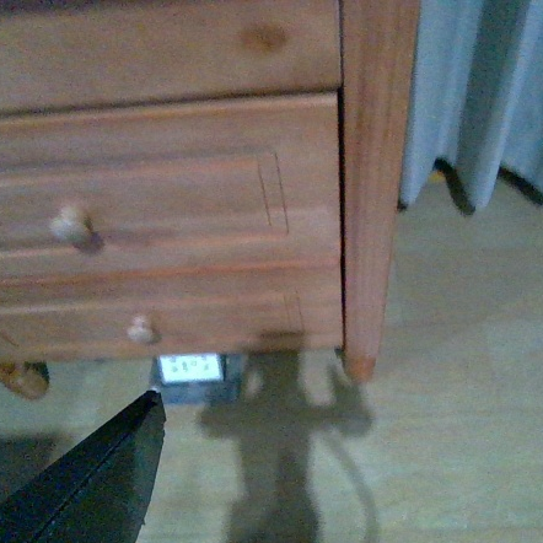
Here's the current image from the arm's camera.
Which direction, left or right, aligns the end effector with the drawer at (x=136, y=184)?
left
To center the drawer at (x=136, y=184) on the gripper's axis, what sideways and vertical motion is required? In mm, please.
left by 125 millimeters; down by 22 millimeters
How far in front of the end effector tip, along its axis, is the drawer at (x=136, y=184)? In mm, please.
approximately 230 millimeters
